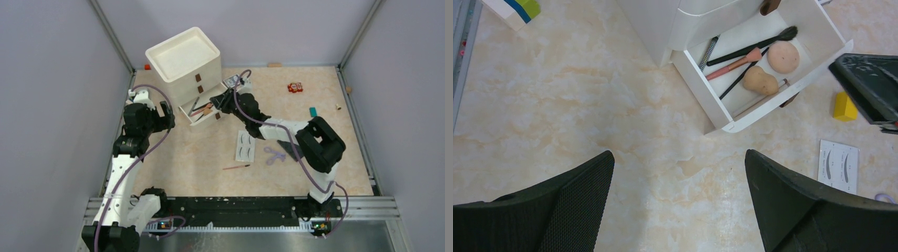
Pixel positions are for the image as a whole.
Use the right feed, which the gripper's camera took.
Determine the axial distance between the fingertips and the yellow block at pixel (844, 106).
20 cm
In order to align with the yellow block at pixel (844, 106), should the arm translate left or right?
right
